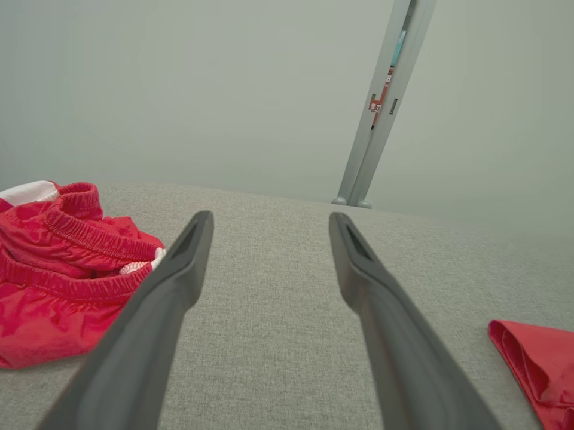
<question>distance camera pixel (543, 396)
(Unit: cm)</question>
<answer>21.4 cm</answer>
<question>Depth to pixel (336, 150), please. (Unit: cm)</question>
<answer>70.9 cm</answer>
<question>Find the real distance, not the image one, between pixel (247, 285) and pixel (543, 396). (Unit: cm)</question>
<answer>23.1 cm</answer>
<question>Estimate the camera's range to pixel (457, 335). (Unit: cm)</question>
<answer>26.2 cm</answer>
